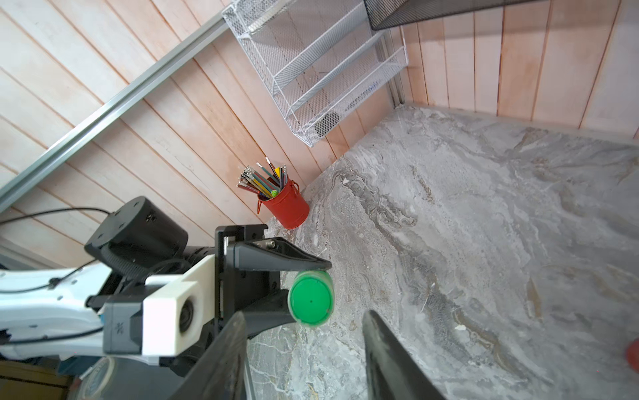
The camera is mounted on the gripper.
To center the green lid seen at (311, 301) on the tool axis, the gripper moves 0.1 inches to the right and 1.8 inches down.
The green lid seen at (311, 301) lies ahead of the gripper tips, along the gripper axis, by 1.9 inches.
